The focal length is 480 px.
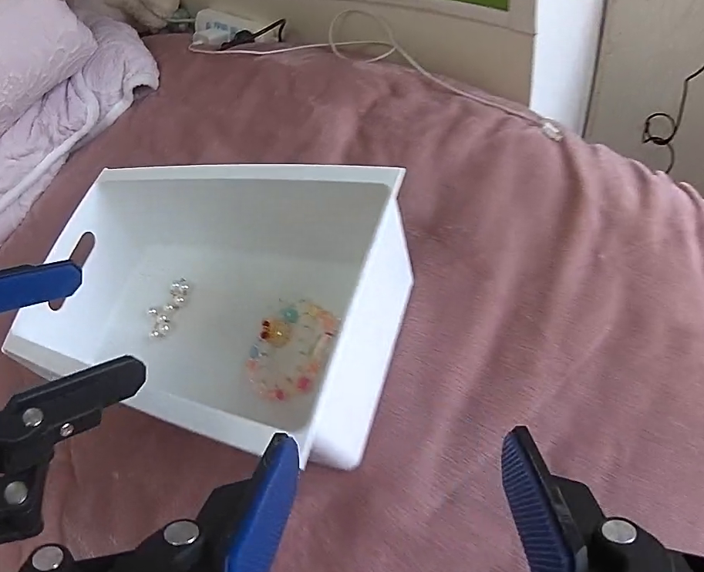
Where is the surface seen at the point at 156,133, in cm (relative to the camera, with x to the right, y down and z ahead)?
(-24.6, -19.1, 53.7)

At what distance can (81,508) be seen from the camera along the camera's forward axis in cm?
31.6

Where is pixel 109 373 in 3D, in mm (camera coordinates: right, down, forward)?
(-86, 29, 150)

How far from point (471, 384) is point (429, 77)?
35.5 centimetres

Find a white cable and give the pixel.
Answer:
(372, 45)

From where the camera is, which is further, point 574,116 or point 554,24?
point 574,116

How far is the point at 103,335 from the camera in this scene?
0.412 m

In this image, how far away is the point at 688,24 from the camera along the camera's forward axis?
0.514 m

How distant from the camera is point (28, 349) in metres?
0.296

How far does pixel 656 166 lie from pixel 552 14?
488mm

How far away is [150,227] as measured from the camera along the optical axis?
426 millimetres

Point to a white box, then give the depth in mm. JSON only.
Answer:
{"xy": [378, 297], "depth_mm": 279}

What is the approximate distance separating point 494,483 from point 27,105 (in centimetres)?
67.9

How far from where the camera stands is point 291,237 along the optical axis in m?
0.367

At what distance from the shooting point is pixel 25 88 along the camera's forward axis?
0.456 metres

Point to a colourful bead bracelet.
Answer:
(291, 351)

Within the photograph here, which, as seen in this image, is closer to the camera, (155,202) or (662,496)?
(662,496)

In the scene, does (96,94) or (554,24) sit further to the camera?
(96,94)

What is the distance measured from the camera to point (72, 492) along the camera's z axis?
32.7cm

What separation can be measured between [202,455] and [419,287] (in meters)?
0.204
